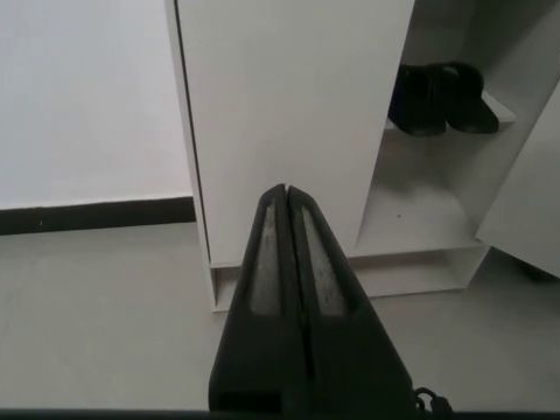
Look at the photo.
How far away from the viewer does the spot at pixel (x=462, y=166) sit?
About 33.3 in.
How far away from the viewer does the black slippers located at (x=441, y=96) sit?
About 27.3 in.
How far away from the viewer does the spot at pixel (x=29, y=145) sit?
About 31.5 in.
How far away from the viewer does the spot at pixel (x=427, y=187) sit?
About 35.2 in.
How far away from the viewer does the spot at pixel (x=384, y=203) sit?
About 33.4 in.
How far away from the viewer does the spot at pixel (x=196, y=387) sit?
About 27.5 in.
